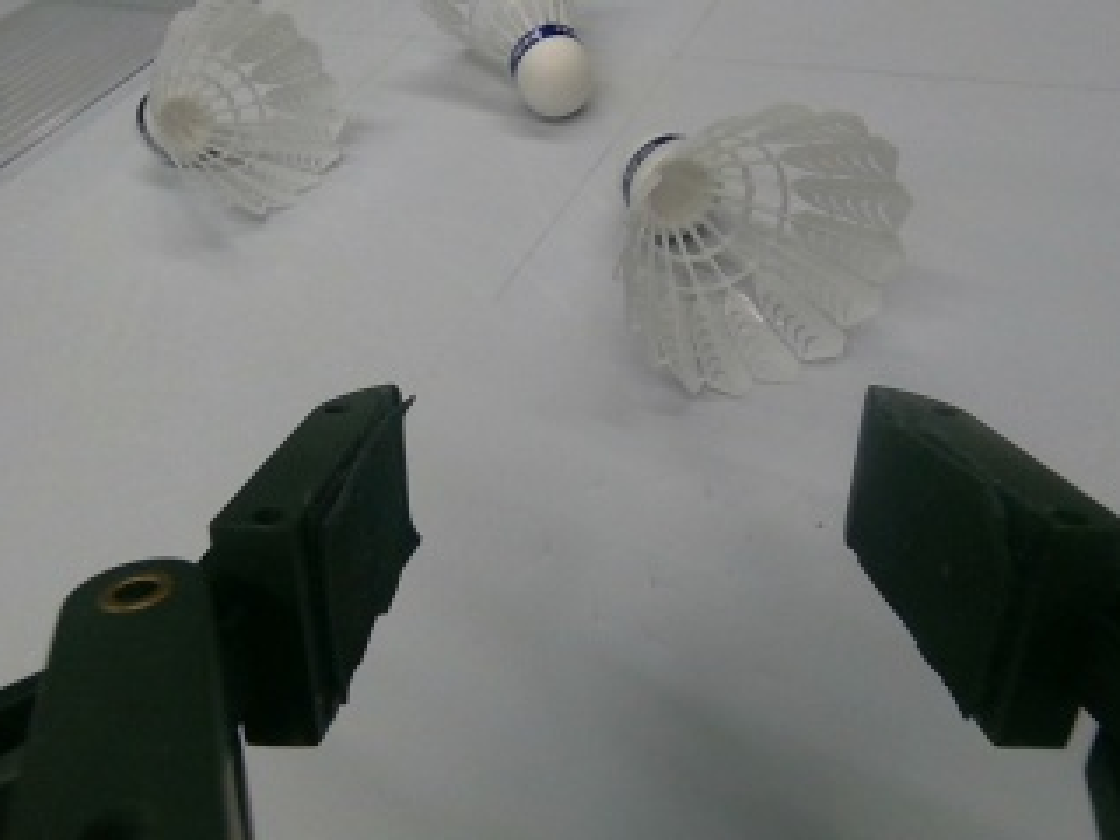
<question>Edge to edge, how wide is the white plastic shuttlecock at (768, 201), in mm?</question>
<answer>63 mm.</answer>
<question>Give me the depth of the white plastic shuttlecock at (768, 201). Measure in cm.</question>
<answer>17.2 cm.</answer>
